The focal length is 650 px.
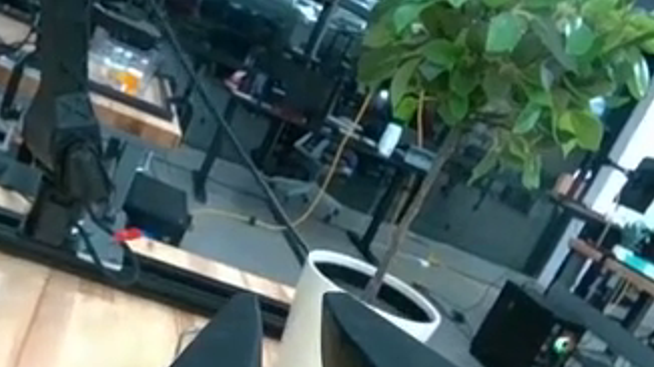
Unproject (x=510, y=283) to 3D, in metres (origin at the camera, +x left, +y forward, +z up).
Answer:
(-1.000, 3.767, -0.560)

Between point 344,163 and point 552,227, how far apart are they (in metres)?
1.864

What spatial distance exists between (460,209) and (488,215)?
23.1 centimetres

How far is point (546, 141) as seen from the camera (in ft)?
1.806

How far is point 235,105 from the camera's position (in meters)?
4.555

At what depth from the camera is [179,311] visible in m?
0.699

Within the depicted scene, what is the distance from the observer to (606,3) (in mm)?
484

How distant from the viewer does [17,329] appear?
521 mm

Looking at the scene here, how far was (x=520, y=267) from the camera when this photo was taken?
5549mm

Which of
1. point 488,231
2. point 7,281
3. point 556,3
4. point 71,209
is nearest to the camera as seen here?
point 556,3

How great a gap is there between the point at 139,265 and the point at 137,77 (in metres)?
1.400

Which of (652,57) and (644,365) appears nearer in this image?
(652,57)

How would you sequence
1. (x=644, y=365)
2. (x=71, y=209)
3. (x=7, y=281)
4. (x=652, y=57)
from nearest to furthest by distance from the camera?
(x=652, y=57) < (x=7, y=281) < (x=71, y=209) < (x=644, y=365)

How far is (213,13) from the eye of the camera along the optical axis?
4.430m

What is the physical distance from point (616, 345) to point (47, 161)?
339.4 cm

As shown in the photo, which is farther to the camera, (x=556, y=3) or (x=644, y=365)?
(x=644, y=365)

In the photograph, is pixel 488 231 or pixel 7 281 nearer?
pixel 7 281

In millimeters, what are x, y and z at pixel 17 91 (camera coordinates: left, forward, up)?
(800, 1610, 240)

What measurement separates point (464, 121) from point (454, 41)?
6.2cm

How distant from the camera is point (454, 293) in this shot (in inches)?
188.64

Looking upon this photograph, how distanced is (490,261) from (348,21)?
230.8cm

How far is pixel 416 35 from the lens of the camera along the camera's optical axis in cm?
49.8

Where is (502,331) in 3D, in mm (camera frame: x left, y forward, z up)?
(-949, 3715, -820)
